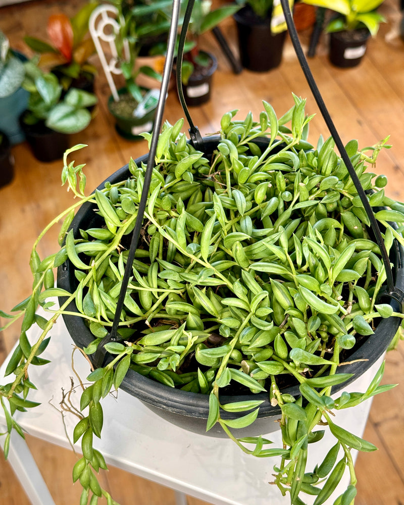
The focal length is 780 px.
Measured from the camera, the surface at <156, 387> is 0.77m away.
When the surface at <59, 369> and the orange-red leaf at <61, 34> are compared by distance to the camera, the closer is the surface at <59, 369>.
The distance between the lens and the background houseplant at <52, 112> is 1.37m.
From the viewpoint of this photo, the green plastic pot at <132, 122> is 1.43m away.
